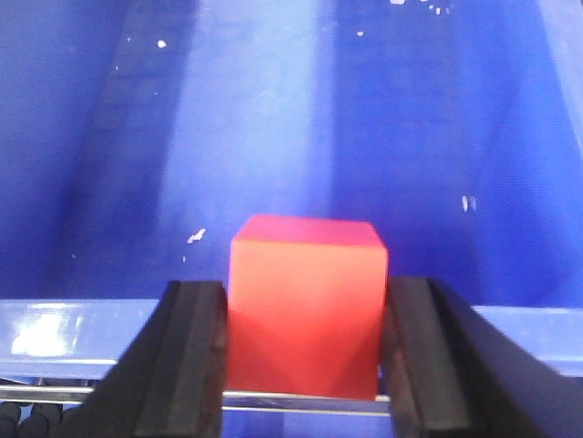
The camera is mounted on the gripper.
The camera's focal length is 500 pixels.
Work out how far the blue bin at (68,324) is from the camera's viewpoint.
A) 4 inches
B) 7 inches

B) 7 inches

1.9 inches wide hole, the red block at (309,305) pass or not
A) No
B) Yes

B) Yes

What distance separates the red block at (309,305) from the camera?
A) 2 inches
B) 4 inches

B) 4 inches

